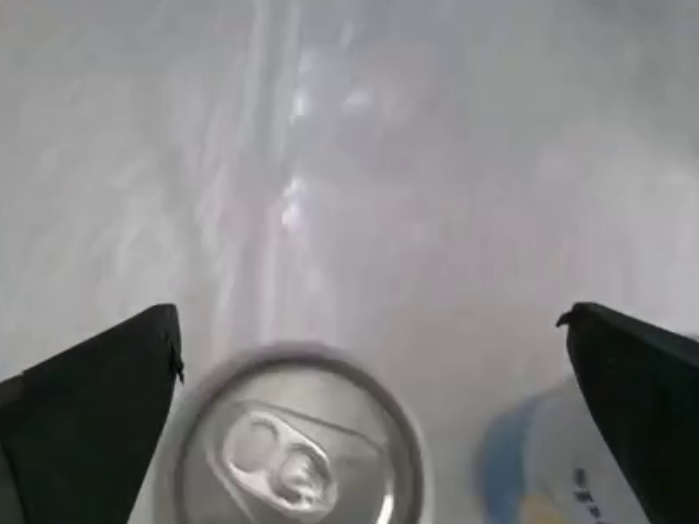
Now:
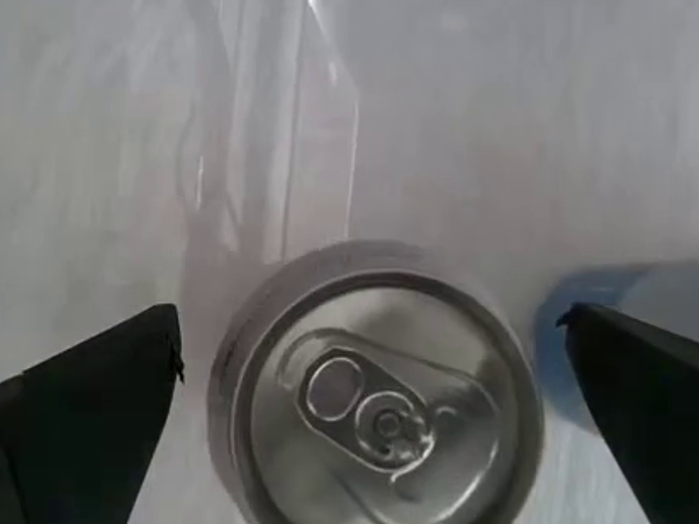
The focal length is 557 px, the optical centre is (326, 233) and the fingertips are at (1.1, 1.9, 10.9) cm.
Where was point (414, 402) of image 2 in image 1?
[322, 461]
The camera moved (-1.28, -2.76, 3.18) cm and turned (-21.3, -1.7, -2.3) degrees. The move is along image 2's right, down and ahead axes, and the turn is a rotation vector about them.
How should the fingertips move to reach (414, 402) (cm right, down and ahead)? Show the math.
In image 1: (322, 461)
Lens distortion: small
With the camera's turn undone = (322, 461) rotated by (21.3, 1.7, 2.3) degrees = (334, 242)
Disparity in y = 242 − 402 = -160 px
Pixels from centre = 242 − 233 = 9 px
Depth = (focal length × move down − pixels from centre × move ahead) ÷ disparity = (557 × (-2.76) − 9 × 3.18) ÷ (-160) = (-1537.32 − 28.62) ÷ (-160) = -1565.94 ÷ (-160) = 9.8 cm
Right of the camera = (x − centre x) × depth ÷ focal length = (414 − 326) × 9.8 ÷ 557 = 1.5 cm
Down from the camera = (y − centre y) × depth ÷ focal length = (402 − 233) × 9.8 ÷ 557 = 3.0 cm
Offset = (right, down, depth) − fingertips = (1.5, 3.0, 9.8) − (1.1, 1.9, 10.9) = (0.4, 1.1, -1.1) cm
Between the fingers? yes
